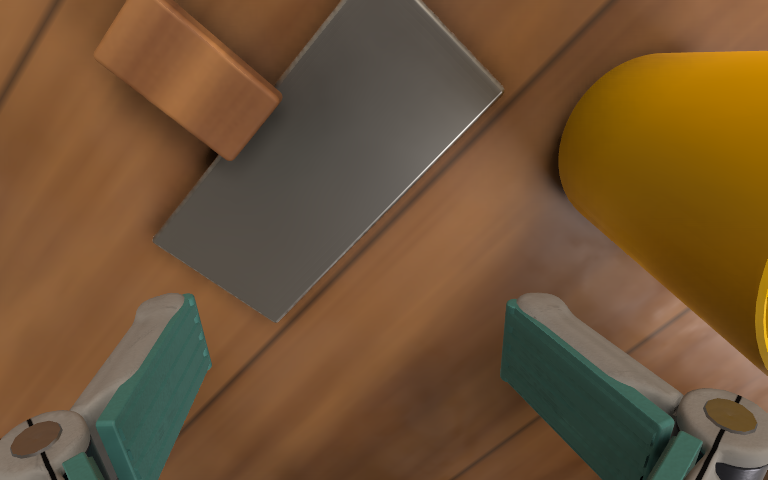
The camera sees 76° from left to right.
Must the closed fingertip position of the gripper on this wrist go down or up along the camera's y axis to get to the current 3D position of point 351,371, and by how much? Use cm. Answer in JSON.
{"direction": "down", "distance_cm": 3.8}

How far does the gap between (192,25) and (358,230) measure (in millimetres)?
87

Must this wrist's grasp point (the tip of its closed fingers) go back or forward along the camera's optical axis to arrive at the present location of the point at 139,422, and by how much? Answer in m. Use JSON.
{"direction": "back", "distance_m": 0.034}

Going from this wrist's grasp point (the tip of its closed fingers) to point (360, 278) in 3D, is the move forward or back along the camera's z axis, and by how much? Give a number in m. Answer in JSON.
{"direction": "forward", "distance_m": 0.071}

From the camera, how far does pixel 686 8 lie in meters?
0.163

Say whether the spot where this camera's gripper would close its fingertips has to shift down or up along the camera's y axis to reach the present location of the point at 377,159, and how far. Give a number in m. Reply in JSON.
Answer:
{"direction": "up", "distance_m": 0.052}

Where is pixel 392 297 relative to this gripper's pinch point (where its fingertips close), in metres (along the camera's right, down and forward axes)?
(0.007, 0.002, 0.076)

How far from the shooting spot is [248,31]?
0.528ft

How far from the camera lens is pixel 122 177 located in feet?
0.596

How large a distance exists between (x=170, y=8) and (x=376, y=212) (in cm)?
9.2

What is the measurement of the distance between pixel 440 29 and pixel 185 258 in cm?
12.6

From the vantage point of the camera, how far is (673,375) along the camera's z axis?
23.7 centimetres

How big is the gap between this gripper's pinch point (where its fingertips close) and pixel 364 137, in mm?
70

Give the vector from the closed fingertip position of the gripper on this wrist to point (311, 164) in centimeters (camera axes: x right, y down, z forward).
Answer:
(-2.3, -5.0, 4.2)

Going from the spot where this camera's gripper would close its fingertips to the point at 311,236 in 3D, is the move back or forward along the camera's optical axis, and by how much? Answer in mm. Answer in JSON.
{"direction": "forward", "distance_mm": 54}

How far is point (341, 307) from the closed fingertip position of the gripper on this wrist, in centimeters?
7.9

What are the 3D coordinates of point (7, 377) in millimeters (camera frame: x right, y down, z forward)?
(-170, 62, 221)

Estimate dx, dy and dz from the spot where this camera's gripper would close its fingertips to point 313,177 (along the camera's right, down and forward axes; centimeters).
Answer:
(-2.2, -4.5, 4.4)

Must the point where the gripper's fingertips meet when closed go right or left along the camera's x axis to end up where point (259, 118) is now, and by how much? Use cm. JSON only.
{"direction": "left", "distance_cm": 3.6}

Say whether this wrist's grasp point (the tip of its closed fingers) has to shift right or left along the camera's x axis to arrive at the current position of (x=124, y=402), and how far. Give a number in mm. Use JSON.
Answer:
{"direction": "left", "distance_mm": 47}
